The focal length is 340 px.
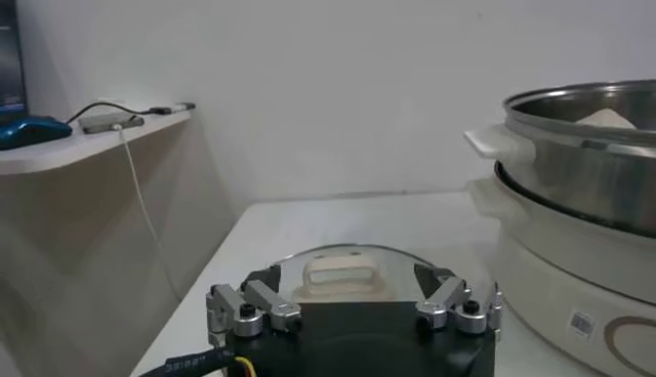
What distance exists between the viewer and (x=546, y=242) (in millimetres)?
295

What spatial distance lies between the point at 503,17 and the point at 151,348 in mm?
712

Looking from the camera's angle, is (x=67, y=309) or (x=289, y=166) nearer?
(x=289, y=166)

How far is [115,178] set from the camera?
0.737 m

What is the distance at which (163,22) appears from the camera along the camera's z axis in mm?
621

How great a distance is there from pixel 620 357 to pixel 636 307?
0.047 metres

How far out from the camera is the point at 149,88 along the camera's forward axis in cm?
67.0

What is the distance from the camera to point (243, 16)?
1.990 ft

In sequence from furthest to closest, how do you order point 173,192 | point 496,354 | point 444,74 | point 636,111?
point 173,192, point 444,74, point 636,111, point 496,354

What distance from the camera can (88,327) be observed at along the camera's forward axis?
2.994 feet

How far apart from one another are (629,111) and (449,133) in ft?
0.922

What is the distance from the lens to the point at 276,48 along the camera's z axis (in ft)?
2.042

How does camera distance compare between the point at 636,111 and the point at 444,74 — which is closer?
the point at 636,111

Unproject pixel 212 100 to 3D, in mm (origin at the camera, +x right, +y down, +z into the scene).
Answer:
(-236, -181, 669)

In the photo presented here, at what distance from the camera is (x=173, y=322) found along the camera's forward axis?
1.331 ft

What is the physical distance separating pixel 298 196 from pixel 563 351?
1.724 feet

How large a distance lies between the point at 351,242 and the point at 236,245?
19.4 cm

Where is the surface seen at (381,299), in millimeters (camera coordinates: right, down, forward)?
(57, 121, 377)

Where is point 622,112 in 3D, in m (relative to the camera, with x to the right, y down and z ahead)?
(0.362, -0.099, 0.414)

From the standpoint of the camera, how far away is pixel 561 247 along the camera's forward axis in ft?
0.930

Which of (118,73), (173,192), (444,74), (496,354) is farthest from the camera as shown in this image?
(173,192)

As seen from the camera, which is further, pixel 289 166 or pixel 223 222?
pixel 223 222

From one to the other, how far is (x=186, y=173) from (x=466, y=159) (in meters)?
0.592
